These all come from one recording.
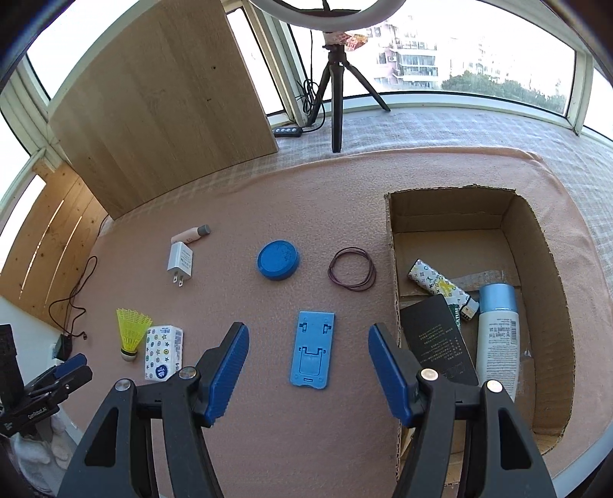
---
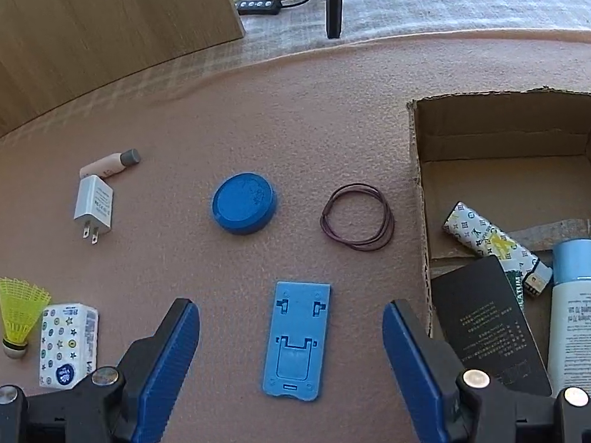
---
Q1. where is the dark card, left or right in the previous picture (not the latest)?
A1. right

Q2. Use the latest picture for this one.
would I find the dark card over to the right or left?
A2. right

